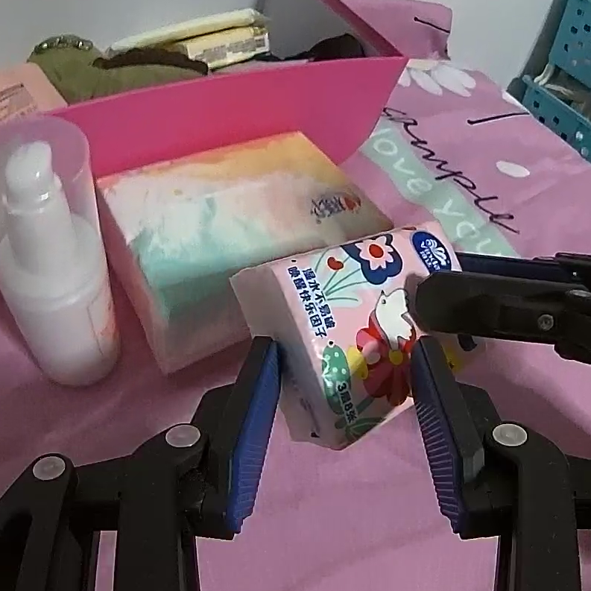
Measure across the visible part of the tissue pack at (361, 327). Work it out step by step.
Actual span ≈ 5.2 cm
Opposite edges: (337, 245), (388, 420)
Span in the image = √((388 − 337)² + (420 − 245)²) = 182 px
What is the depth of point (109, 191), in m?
0.190
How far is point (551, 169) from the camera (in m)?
0.442
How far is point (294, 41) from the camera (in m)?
0.365
